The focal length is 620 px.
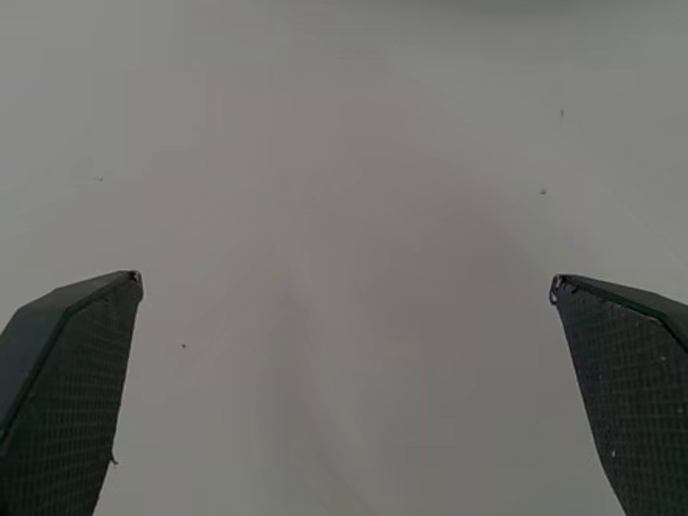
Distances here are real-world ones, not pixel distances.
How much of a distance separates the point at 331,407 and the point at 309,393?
0.025 meters

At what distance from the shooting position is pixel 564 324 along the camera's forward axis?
10.4 centimetres

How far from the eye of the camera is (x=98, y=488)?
76 mm

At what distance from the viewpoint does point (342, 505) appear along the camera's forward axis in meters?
0.141

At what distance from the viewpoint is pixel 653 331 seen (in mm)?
80

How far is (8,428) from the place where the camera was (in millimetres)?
57

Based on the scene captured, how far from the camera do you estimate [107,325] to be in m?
0.083

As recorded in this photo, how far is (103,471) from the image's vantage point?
0.078 metres

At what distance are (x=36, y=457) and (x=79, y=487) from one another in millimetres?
12

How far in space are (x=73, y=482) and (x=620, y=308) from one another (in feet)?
0.244

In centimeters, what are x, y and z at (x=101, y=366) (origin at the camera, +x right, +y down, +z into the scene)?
(-3.2, 1.4, 8.0)

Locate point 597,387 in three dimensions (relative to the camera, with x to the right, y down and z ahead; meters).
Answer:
(0.037, 0.019, 0.093)

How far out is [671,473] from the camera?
0.248 feet

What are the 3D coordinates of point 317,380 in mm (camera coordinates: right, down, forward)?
(-7, 31, 157)

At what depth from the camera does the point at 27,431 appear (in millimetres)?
60

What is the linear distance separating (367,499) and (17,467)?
98 mm
